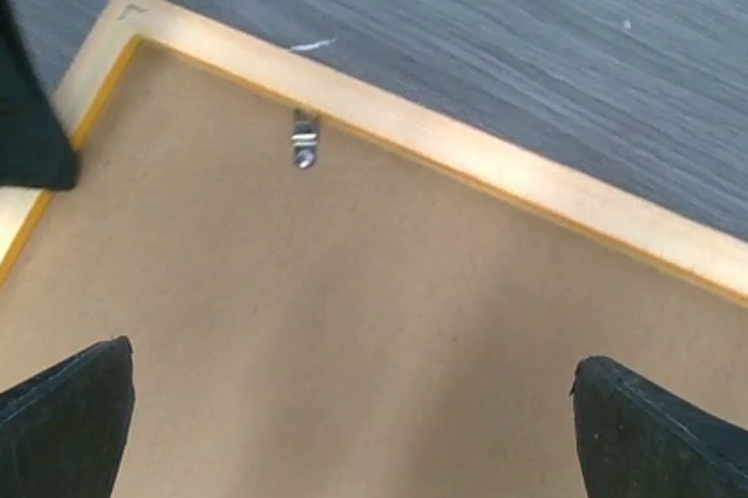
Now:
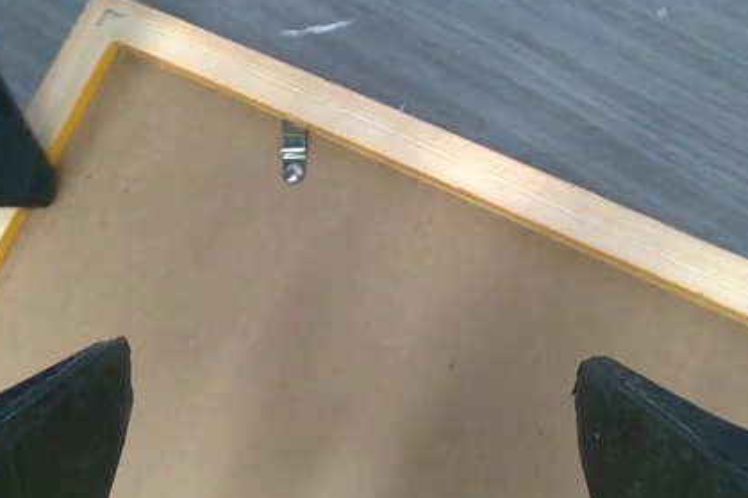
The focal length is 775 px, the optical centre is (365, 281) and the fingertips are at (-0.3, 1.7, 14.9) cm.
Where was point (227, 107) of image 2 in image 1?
[242, 97]
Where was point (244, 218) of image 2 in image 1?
[256, 201]
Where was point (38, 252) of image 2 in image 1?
[60, 233]
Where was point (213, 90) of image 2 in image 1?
[229, 80]
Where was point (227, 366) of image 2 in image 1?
[239, 345]
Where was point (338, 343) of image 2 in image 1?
[344, 328]
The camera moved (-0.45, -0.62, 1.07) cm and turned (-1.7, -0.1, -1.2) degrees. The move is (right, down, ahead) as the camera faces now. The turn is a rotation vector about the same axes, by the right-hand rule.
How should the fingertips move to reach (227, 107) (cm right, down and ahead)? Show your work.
In image 1: (242, 97)
Lens distortion: too large to triangulate
Depth by eye ~ 25.1 cm
Right of the camera = (x - centre x) * depth / focal length = (227 - 365) * 25.1 / 775 = -4.5 cm
Down from the camera = (y - centre y) * depth / focal length = (107 - 281) * 25.1 / 775 = -5.6 cm
Offset = (right, down, depth) - fingertips = (-4.5, -5.6, 25.1) - (-0.3, 1.7, 14.9) = (-4.2, -7.3, 10.2) cm
If I closed now, would that point be between the fingertips? no
